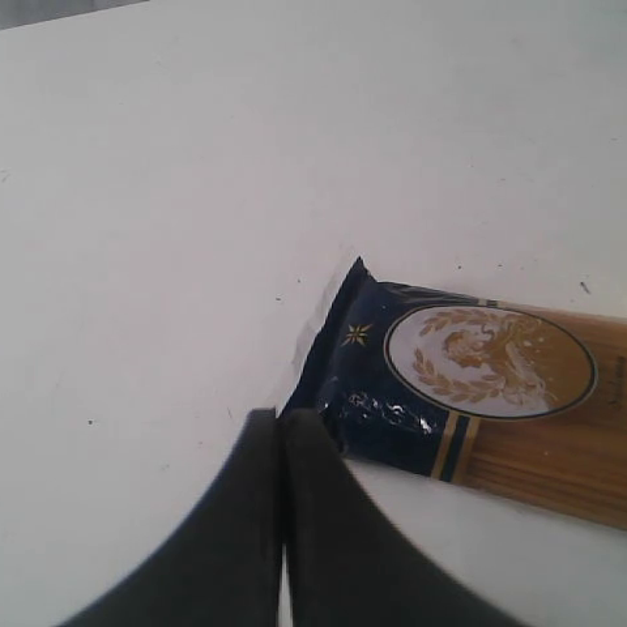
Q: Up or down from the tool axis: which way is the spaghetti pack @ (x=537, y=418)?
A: Down
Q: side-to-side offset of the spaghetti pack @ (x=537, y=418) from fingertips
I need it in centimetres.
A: Right by 8.7 centimetres
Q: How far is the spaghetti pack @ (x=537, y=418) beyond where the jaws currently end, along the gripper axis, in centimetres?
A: Approx. 8.8 centimetres
